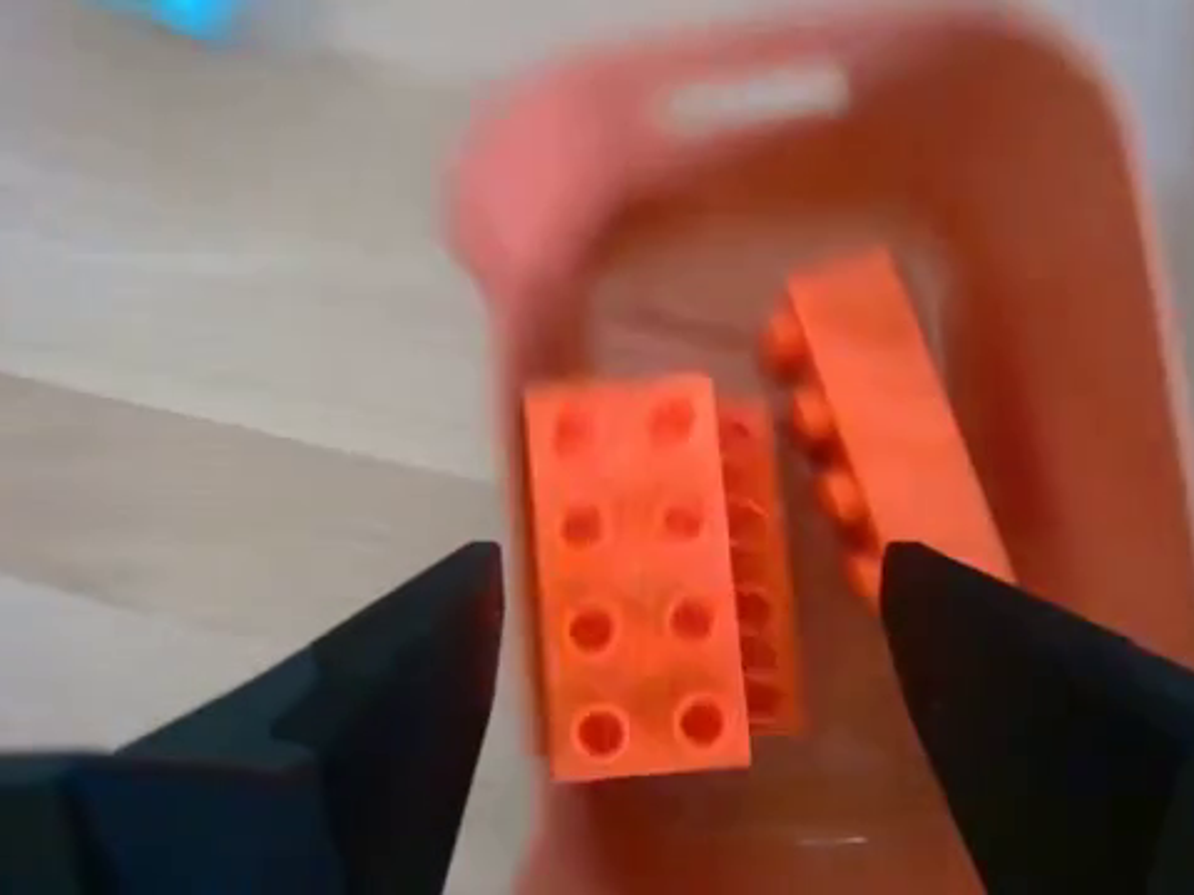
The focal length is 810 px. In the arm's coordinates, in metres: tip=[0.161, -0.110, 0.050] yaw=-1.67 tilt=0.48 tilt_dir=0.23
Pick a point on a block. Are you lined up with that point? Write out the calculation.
Block: pixel (638, 625)
Spot straight below the gripper: (716, 566)
Offset right in the picture: about -0.013 m
Offset up in the picture: about -0.010 m
Picture right, in the arm's axes = (cos(yaw), sin(yaw)) = (cos(-1.67), sin(-1.67)) = (-0.099, -0.995)
Picture up, in the arm's axes = (-sin(yaw), cos(yaw)) = (0.995, -0.099)
Move = offset right * picture right + offset up * picture up = -0.013 * (-0.099, -0.995) + (-0.010) * (0.995, -0.099) = (-0.009, 0.014) m
New position = tip + move = (0.161, -0.110) + (-0.009, 0.014) = (0.152, -0.096) m
Distance to move = sqrt((-0.009)^2 + 0.014^2) = 0.017 m
Lined up (within 0.02 m)? 0.017 < 0.02, so yes
